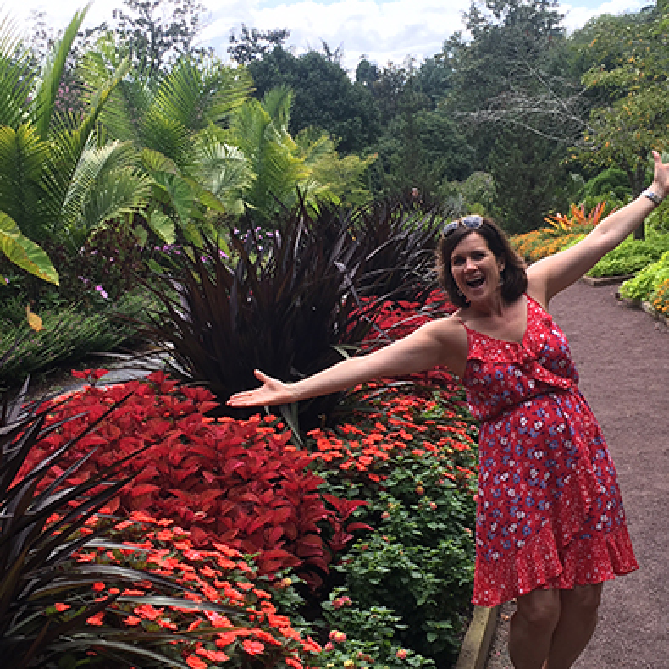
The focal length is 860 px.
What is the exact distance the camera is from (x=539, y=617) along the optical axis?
273 cm

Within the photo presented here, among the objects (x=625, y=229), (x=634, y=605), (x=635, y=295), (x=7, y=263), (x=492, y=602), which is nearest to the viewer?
(x=492, y=602)

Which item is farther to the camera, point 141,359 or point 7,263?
point 7,263

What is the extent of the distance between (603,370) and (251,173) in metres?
6.53

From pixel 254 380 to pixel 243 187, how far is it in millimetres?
8692

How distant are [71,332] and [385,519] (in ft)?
15.7

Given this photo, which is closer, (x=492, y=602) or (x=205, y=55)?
(x=492, y=602)

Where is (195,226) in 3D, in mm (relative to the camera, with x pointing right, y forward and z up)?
(-1794, 11139, 1398)

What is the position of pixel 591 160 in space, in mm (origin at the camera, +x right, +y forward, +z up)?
(6237, 20964, 4222)

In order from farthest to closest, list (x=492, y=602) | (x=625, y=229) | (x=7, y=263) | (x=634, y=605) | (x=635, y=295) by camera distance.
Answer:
1. (x=635, y=295)
2. (x=7, y=263)
3. (x=634, y=605)
4. (x=625, y=229)
5. (x=492, y=602)

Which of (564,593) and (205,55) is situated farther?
(205,55)

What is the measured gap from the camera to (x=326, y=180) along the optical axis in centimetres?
2282

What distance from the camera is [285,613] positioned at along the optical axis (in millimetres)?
2928

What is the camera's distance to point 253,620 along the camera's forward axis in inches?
96.1

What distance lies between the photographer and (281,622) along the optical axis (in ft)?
7.94

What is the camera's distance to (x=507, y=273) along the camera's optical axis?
9.39ft

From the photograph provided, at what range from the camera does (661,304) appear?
10.2 meters

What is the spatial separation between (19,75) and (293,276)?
588 centimetres

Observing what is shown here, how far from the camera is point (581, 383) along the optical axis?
7.99 metres

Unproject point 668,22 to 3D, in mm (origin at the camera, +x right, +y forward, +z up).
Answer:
(3803, 9899, 3549)

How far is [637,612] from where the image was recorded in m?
3.85

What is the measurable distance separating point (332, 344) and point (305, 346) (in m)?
0.15

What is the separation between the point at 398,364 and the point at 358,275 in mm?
3276
